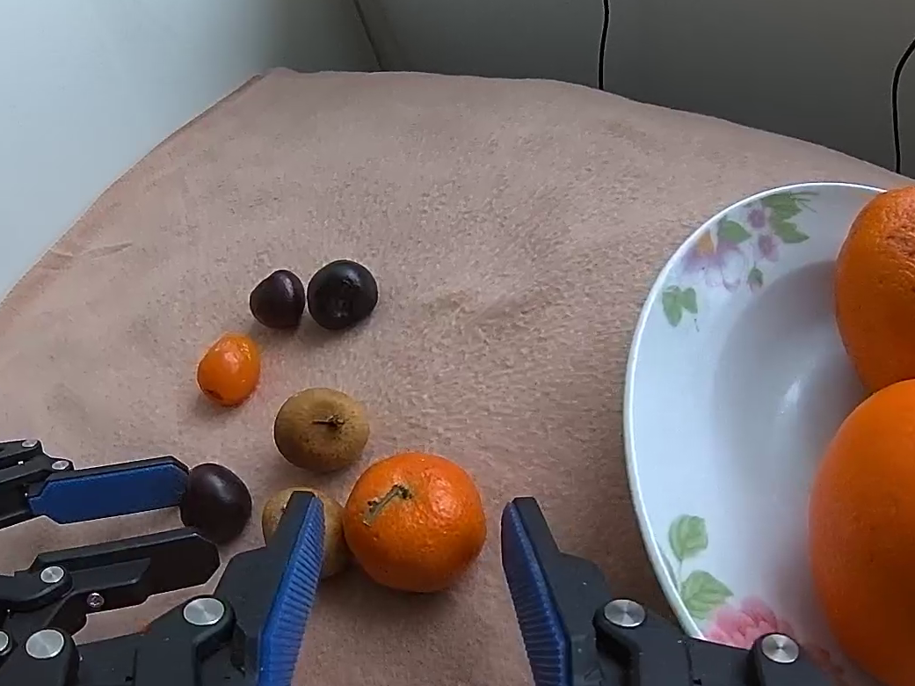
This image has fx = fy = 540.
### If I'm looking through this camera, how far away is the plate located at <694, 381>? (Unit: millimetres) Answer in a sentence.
The distance between the lens and the plate located at <694, 381> is 131 millimetres.

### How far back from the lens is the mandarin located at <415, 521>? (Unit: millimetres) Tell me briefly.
The mandarin located at <415, 521> sits 126 millimetres from the camera.

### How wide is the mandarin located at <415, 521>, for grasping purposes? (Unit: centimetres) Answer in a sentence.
The estimated width of the mandarin located at <415, 521> is 3.7 centimetres.

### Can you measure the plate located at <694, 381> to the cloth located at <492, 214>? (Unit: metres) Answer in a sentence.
The plate located at <694, 381> and the cloth located at <492, 214> sit about 0.122 metres from each other.

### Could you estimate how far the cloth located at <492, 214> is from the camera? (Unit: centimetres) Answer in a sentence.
Relative to the camera, the cloth located at <492, 214> sits at a depth of 22.3 centimetres.

